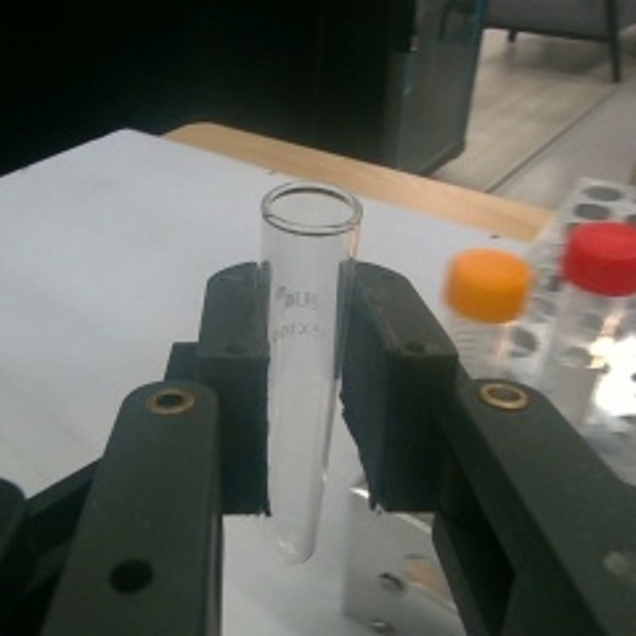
Q: narrower than 0.85 centimetres, the orange cap at (486, 287)?
Options: Yes | No
A: No
Q: Out of the tube at (306, 364) and the orange cap at (486, 287), which is closer in?
Options: the orange cap | the tube
A: the tube
